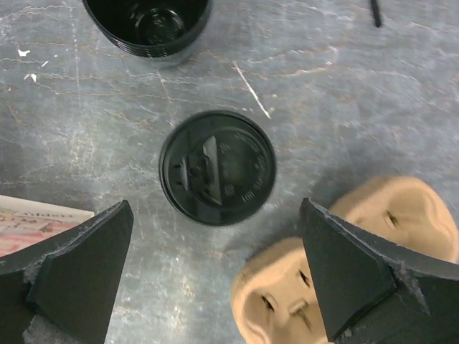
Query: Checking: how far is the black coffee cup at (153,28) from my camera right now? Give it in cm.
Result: 29.2 centimeters
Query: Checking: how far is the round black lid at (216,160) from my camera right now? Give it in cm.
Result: 22.6 centimeters
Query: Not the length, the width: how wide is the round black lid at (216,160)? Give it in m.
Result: 0.086 meters
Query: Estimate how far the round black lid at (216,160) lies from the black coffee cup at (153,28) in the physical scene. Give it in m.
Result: 0.157 meters
